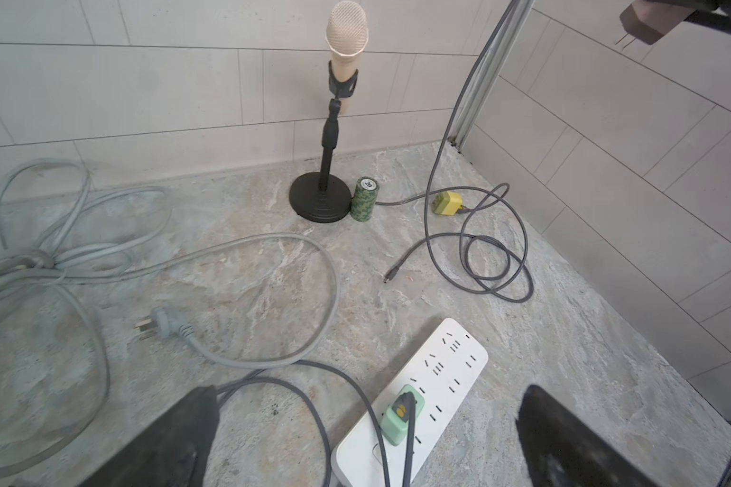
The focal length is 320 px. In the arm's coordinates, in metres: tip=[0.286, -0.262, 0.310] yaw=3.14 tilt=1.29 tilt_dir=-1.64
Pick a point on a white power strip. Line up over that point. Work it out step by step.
White power strip: at (457, 357)
Where the gripper would land: below the picture
Offset right in the picture: about 0.178 m
Offset up in the picture: about 0.141 m
Picture right, in the arm's axes = (cos(yaw), sin(yaw)) = (cos(3.14), sin(3.14)) = (-1.000, 0.002)
Picture up, in the arm's axes = (-sin(yaw), cos(yaw)) = (-0.002, -1.000)
Move = offset right * picture right + offset up * picture up = 0.178 * (-1.000, 0.002) + 0.141 * (-0.002, -1.000) = (-0.178, -0.141) m
Goal = tip + move = (0.286, -0.262) + (-0.178, -0.141) = (0.108, -0.403) m
Length of the move = sqrt((-0.178)^2 + (-0.141)^2) = 0.227 m
Lined up already (within 0.02 m)? 0.227 >= 0.02, so no
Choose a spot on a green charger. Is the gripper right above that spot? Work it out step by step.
Green charger: at (402, 414)
Where the gripper would land: below the picture
Offset right in the picture: about 0.082 m
Offset up in the picture: about 0.060 m
Picture right, in the arm's axes = (cos(yaw), sin(yaw)) = (cos(3.14), sin(3.14)) = (-1.000, 0.002)
Picture up, in the arm's axes = (-sin(yaw), cos(yaw)) = (-0.002, -1.000)
Move = offset right * picture right + offset up * picture up = 0.082 * (-1.000, 0.002) + 0.060 * (-0.002, -1.000) = (-0.082, -0.060) m
Goal = tip + move = (0.286, -0.262) + (-0.082, -0.060) = (0.204, -0.322) m
Length of the move = sqrt((-0.082)^2 + (-0.060)^2) = 0.102 m
Lined up (within 0.02 m)? 0.102 >= 0.02, so no
